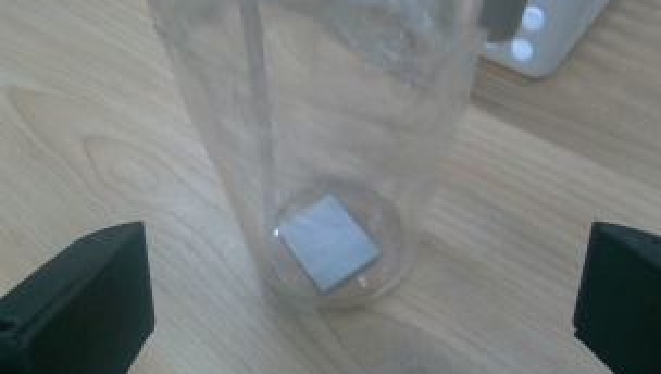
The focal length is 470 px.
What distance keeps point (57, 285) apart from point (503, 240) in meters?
0.139

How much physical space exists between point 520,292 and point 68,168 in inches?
7.00

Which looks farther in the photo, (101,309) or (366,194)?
(366,194)

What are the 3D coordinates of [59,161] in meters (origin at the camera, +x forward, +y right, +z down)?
(0.193, -0.112, -0.010)

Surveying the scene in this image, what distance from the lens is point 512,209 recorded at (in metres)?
0.171

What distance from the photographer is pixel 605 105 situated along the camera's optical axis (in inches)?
7.81

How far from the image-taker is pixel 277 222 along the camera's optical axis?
171mm

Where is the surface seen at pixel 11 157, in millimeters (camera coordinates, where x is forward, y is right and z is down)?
(195, -134, -12)

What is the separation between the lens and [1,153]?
19.7cm

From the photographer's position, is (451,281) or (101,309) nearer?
(101,309)

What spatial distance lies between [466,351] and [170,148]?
0.136 m

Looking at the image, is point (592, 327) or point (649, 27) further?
point (649, 27)

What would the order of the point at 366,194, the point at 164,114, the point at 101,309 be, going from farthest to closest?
the point at 164,114 > the point at 366,194 > the point at 101,309

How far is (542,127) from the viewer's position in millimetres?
193

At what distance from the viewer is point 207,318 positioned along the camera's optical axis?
5.95 inches

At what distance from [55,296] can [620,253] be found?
0.289 ft

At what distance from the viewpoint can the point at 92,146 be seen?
197 mm

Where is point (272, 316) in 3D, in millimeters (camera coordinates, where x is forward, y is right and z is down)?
(151, -19, 42)

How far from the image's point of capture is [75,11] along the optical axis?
0.837ft

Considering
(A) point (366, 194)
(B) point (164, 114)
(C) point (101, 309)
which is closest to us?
(C) point (101, 309)

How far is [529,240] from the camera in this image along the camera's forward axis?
0.536ft

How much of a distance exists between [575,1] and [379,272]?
11.9 centimetres

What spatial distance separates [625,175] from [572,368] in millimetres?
80
